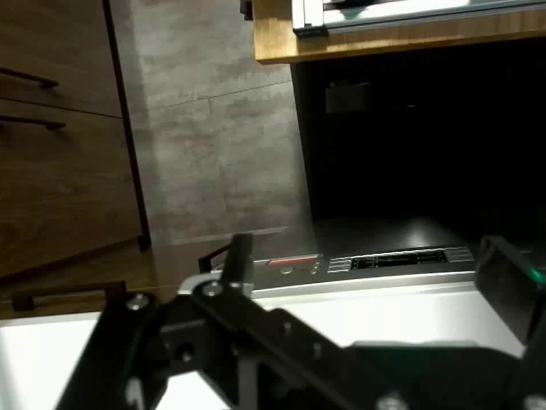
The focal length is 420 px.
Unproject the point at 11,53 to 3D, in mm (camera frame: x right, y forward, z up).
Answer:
(-615, 1003, 355)

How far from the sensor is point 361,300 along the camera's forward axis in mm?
461

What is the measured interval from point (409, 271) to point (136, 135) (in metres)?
1.225

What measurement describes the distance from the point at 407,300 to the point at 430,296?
0.024m

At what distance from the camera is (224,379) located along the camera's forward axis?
111 mm

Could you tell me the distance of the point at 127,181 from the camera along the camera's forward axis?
135.9 centimetres

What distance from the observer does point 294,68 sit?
4.012 feet

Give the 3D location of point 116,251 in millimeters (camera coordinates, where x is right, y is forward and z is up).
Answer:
(-462, 1253, -138)

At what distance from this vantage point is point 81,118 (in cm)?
120.1

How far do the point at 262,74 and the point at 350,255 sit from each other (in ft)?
2.959

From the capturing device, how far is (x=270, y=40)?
478 millimetres

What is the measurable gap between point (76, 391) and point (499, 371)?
8.5 centimetres

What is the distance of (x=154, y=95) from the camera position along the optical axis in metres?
1.440

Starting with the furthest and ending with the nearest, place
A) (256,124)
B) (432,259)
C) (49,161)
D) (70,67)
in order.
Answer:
(256,124)
(70,67)
(49,161)
(432,259)

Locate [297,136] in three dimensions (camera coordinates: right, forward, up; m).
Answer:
(0.077, 1.319, 0.215)

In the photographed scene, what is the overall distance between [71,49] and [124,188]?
1.389 ft

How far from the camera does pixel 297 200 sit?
4.402ft

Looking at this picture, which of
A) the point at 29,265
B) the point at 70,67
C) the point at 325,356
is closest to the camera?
the point at 325,356

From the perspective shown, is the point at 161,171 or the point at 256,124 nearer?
the point at 256,124

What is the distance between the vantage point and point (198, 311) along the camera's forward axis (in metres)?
0.111

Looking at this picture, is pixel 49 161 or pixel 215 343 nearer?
pixel 215 343

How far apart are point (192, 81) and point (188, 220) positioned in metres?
0.470

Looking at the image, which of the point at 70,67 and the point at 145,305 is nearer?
the point at 145,305
